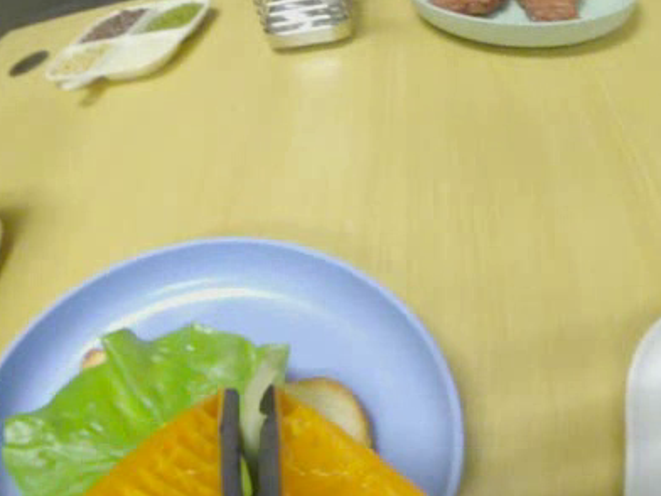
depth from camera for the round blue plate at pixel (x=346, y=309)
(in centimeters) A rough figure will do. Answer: The depth is 24 cm.
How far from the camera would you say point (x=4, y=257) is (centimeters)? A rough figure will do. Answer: That's 33 cm.
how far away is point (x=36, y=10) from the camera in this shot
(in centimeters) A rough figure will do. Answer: That's 74 cm.
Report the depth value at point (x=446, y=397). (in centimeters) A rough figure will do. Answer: About 19 cm.
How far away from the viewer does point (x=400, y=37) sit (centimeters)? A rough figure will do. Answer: Around 42 cm.
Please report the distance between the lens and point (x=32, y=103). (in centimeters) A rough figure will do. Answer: The depth is 48 cm.
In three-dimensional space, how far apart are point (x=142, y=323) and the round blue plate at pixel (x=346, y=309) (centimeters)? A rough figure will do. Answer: About 10 cm, straight-line.
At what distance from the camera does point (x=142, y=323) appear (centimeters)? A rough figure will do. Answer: About 26 cm.
